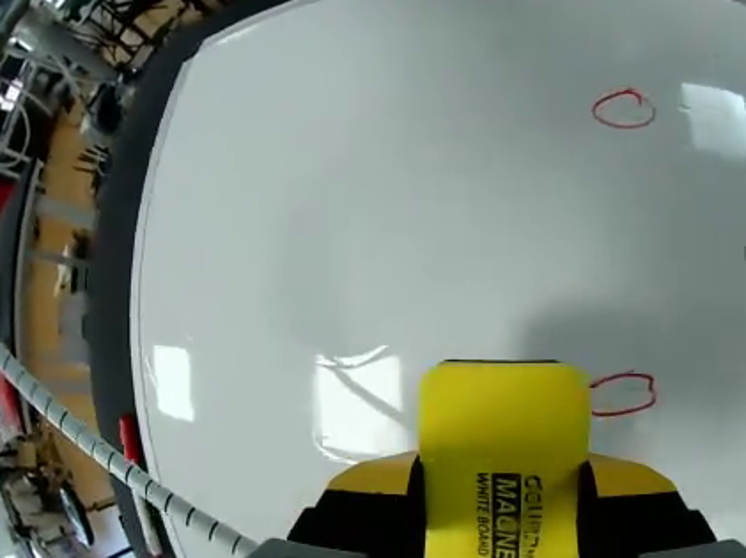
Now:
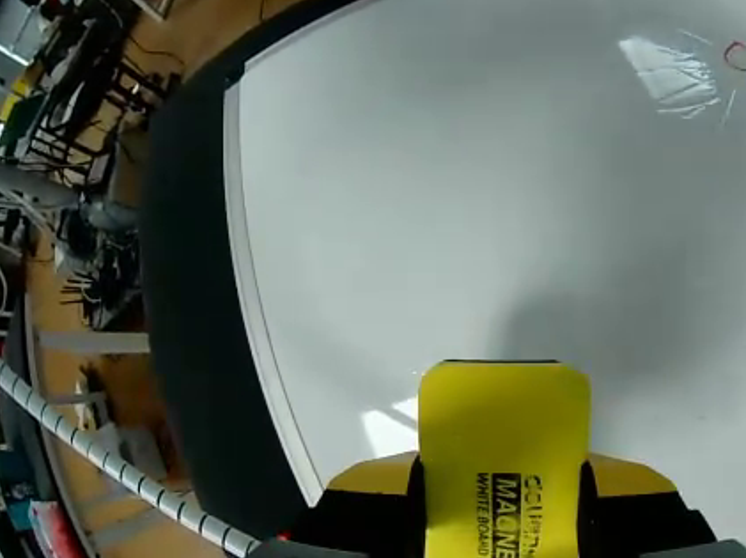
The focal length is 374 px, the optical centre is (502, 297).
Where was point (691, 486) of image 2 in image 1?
hidden
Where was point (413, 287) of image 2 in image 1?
[209, 274]
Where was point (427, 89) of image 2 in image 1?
[277, 107]
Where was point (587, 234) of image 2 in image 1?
[319, 273]
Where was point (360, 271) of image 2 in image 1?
[189, 249]
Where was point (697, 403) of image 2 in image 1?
hidden
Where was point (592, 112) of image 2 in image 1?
[380, 153]
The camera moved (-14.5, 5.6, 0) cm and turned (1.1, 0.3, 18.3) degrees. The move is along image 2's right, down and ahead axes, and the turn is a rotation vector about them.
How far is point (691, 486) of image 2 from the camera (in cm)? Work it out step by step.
Same point in image 1: hidden, so can't triangulate
Depth ≈ 17.3 cm
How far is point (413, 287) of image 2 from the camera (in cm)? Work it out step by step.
Same point in image 1: (209, 274)
Lens distortion: too large to triangulate
Depth ≈ 19.2 cm
